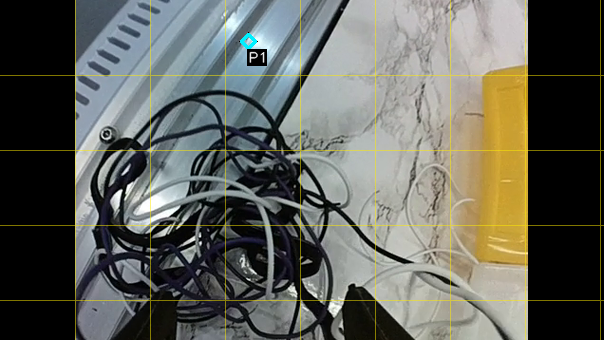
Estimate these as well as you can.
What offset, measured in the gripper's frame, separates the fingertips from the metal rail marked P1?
left 0.6 cm; up 5.8 cm; forward 14.2 cm
